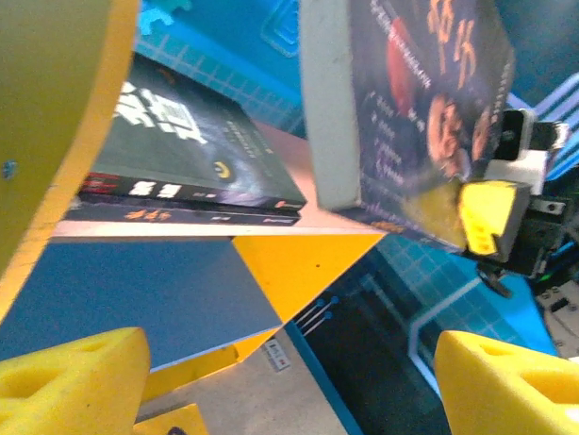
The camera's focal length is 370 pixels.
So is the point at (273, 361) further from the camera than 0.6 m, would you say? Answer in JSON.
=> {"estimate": true}
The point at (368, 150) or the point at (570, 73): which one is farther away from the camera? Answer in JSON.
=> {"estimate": "point at (570, 73)"}
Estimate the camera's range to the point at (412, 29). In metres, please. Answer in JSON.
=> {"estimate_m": 0.15}
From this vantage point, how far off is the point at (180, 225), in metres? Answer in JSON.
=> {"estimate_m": 0.24}
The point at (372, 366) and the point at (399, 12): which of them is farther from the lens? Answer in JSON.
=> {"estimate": "point at (372, 366)"}
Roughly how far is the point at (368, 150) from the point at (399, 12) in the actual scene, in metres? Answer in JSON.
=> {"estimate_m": 0.06}
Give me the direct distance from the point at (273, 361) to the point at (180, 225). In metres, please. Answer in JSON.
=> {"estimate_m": 0.64}
